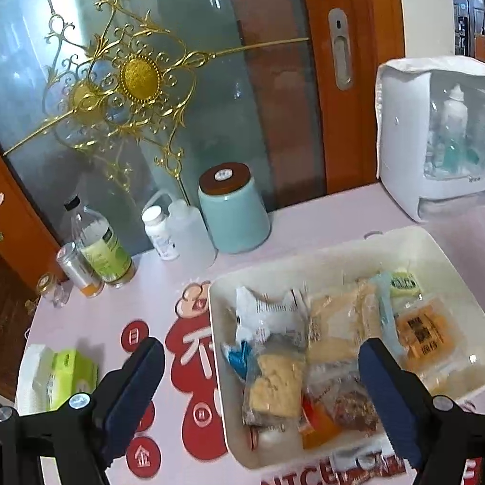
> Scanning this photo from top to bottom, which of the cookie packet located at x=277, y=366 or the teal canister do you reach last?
The cookie packet.
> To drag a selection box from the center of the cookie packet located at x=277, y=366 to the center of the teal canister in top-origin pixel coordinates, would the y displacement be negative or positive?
Negative.
